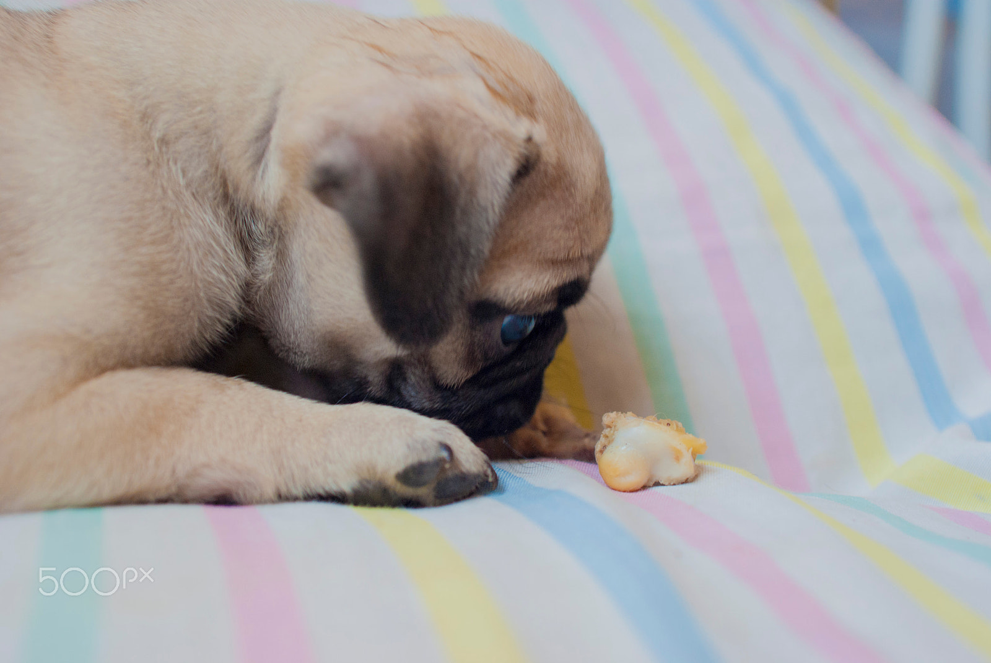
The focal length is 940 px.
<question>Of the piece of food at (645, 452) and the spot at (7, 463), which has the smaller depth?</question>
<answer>The spot at (7, 463).</answer>
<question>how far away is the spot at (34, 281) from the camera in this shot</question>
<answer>About 21.8cm.</answer>
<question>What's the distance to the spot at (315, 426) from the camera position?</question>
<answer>About 22.1cm.</answer>
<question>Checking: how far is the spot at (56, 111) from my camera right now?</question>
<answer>About 23.1cm.</answer>
